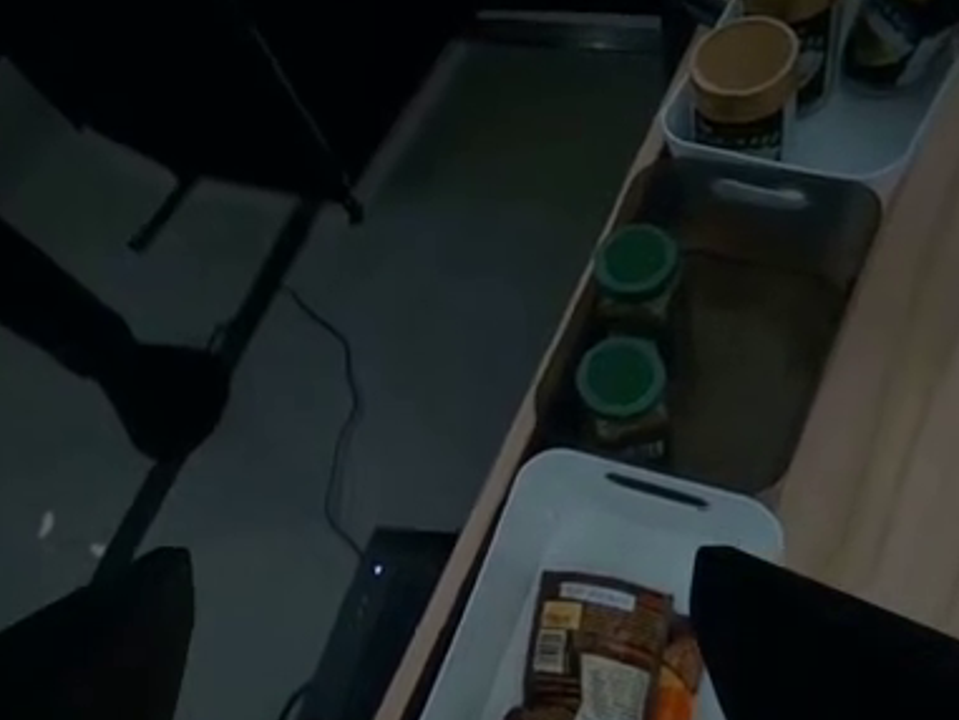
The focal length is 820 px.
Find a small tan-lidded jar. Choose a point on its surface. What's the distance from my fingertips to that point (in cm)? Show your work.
Where the fingertips would meet: pixel (455, 586), depth: about 11.0 cm
Small tan-lidded jar: pixel (746, 56), depth: about 46.6 cm
Ahead = object depth - fingertip depth = 46.6 - 11.0 = 35.6 cm
Right of the fingertips: about 20.1 cm
Down from the fingertips: about -24.3 cm
Distance = sqrt(ahead^2 + right^2 + down^2) = sqrt(35.6^2 + 20.1^2 + (-24.3)^2) = 47.6 cm
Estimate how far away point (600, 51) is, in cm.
182.1
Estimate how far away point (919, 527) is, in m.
0.443
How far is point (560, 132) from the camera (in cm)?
177.8
